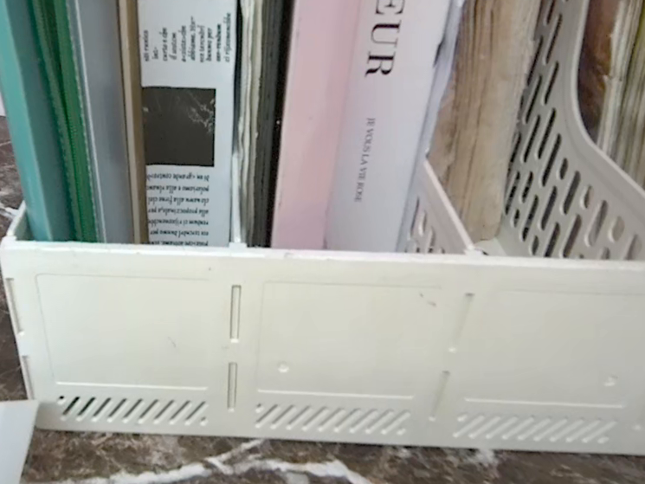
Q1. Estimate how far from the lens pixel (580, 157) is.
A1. 30.1 centimetres

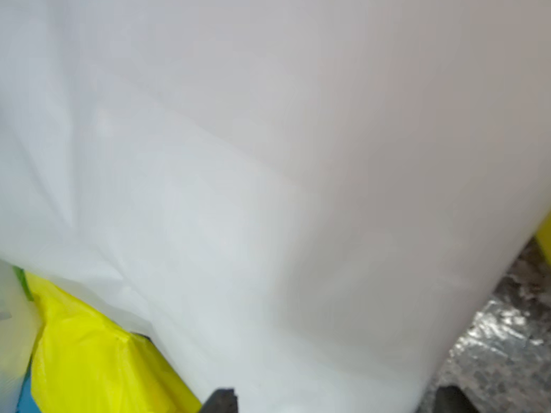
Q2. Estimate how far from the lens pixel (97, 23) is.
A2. 12.0 centimetres

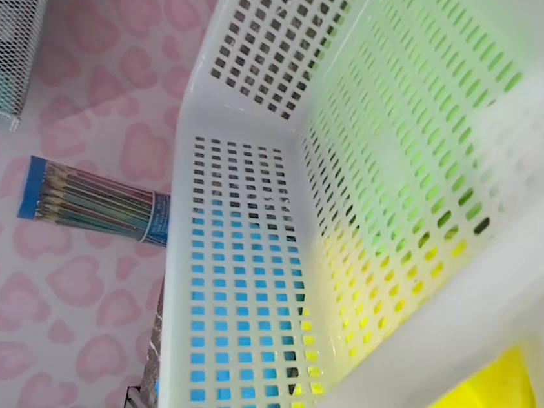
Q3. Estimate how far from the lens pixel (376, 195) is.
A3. 27.5 centimetres

